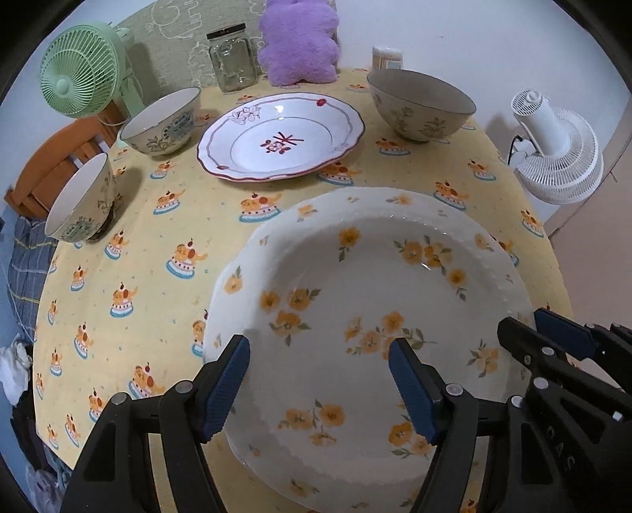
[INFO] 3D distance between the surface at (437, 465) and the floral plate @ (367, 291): 12.0cm
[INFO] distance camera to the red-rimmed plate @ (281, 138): 24.5cm
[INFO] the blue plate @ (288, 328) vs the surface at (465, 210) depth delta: not found
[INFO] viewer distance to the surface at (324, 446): 11.0cm
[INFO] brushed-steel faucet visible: NO
